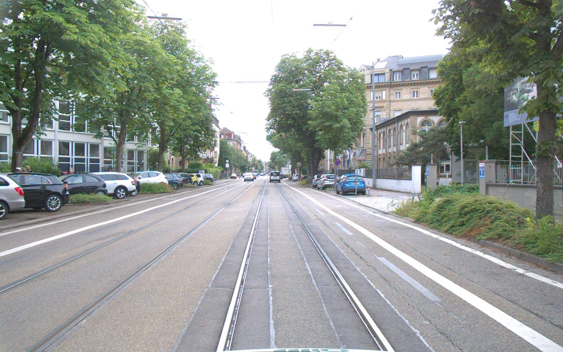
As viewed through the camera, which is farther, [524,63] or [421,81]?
[421,81]

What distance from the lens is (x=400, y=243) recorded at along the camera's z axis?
421 inches

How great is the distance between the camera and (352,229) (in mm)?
12867

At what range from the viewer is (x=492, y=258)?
29.3ft

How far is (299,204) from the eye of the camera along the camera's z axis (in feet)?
76.4

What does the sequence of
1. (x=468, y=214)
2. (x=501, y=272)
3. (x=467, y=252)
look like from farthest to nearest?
(x=468, y=214) > (x=467, y=252) > (x=501, y=272)

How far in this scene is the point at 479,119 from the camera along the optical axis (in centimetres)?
3328

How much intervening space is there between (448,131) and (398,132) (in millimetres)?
13553

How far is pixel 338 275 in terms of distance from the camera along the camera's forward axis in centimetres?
720

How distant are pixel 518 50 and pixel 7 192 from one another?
49.6 ft

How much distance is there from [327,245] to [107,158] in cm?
5263

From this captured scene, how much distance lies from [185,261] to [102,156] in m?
43.5

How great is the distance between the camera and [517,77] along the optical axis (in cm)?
1054

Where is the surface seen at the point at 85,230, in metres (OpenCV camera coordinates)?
(-5.24, 1.44, 12.38)

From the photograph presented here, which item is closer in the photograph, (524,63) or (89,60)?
(524,63)

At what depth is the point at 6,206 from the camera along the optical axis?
15.1 meters

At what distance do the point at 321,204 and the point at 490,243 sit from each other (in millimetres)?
13088

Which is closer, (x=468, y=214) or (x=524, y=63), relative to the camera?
(x=524, y=63)

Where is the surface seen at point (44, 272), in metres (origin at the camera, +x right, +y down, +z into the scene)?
(-3.76, 1.47, 7.37)

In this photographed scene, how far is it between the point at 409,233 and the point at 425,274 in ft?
16.7

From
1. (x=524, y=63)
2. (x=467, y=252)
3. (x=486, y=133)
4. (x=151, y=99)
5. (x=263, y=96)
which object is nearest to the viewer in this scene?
(x=467, y=252)

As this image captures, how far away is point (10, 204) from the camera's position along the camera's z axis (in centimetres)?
1523

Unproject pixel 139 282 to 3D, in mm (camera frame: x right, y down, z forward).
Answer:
(-2029, 1451, 6562)
